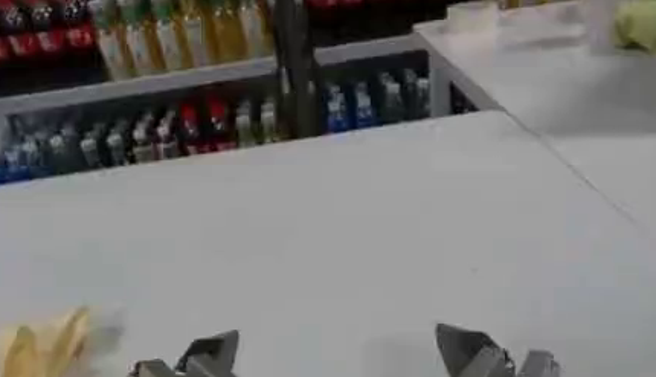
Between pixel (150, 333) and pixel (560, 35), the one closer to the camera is pixel (150, 333).
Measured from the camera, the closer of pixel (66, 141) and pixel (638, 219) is pixel (638, 219).
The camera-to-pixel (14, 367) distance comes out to 30.6 centimetres.
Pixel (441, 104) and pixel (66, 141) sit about 102.0 centimetres from each other.
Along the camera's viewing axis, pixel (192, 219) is 49.1 centimetres out.
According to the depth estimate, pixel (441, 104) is 118.8 centimetres from the camera.
